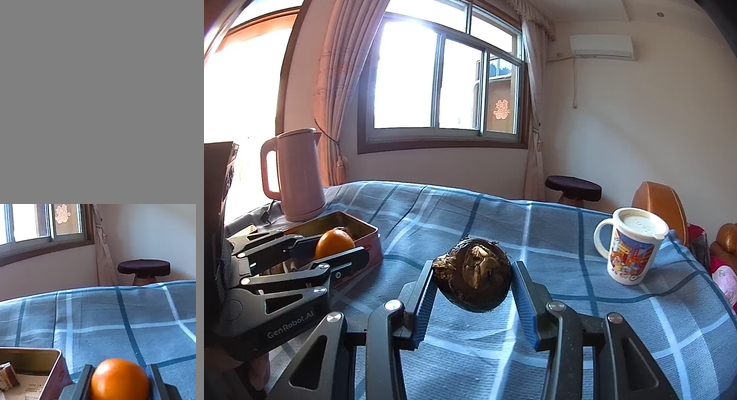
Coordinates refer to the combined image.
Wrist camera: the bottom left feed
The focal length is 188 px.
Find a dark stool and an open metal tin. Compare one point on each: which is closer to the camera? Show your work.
Dark stool: at (144, 269), depth ≈ 195.2 cm
Open metal tin: at (46, 355), depth ≈ 22.7 cm
Depths: 22.7 < 195.2
Answer: open metal tin
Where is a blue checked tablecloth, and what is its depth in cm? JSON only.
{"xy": [125, 321], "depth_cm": 35.2}
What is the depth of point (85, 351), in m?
0.285
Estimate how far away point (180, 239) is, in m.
2.162
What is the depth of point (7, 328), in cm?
32.7
